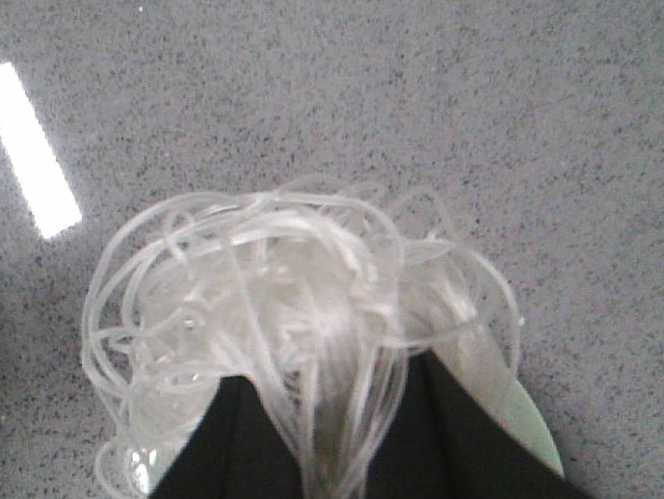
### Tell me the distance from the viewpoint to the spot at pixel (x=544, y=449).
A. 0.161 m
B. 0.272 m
B.

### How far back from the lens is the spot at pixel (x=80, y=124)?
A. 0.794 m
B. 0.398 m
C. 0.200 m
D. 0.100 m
B.

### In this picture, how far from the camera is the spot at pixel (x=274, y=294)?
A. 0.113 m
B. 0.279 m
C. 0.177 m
A.

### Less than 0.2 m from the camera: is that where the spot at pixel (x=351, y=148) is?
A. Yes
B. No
B.

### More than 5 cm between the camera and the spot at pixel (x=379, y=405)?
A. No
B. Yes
B.

